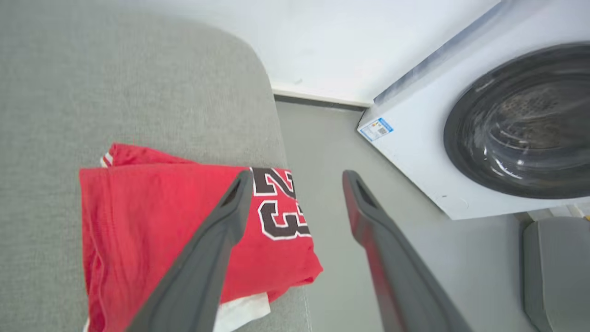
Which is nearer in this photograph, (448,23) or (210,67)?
(210,67)

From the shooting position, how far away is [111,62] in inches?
8.25

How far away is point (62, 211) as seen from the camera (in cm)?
16.3

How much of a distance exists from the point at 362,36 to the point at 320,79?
18.7 cm

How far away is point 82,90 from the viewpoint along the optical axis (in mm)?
191

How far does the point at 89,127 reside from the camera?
18.6 cm

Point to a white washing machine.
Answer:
[488,125]

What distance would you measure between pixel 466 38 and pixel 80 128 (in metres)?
0.812

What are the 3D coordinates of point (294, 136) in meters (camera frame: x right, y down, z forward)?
(0.005, -0.096, 0.785)

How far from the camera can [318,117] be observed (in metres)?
0.897

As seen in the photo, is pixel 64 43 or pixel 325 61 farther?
pixel 325 61

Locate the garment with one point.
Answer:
(138, 222)

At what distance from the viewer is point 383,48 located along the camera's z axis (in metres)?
0.662

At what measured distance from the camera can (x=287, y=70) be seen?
681mm

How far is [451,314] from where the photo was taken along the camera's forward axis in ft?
0.174

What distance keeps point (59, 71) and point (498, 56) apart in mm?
774

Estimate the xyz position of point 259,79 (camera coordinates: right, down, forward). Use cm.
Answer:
(-4.5, -11.3, 30.2)

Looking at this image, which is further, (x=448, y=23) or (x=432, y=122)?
(x=432, y=122)

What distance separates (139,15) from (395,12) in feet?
1.843
